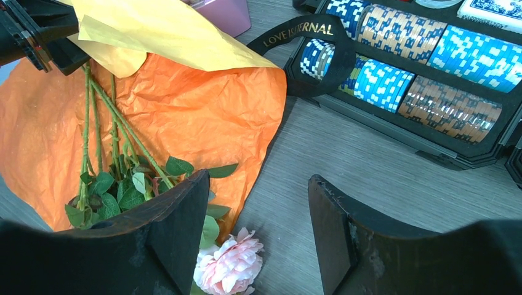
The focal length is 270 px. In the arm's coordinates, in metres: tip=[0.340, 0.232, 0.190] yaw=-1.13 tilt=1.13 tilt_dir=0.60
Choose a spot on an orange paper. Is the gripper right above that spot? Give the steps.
Orange paper: at (204, 116)
Where the gripper would land: (306, 194)
Error right in the image: about -0.133 m
Error up in the image: about 0.105 m
Image right, in the arm's axes = (cos(yaw), sin(yaw)) = (cos(-1.13), sin(-1.13)) = (0.427, -0.904)
Image up, in the arm's axes = (-sin(yaw), cos(yaw)) = (0.904, 0.427)
Move = error right * image right + error up * image up = -0.133 * (0.427, -0.904) + 0.105 * (0.904, 0.427) = (0.038, 0.165) m
Goal = tip + move = (0.340, 0.232) + (0.038, 0.165) = (0.378, 0.397) m
Distance to move = sqrt(0.038^2 + 0.165^2) = 0.169 m
Lined up (within 0.02 m)? 0.169 >= 0.02, so no
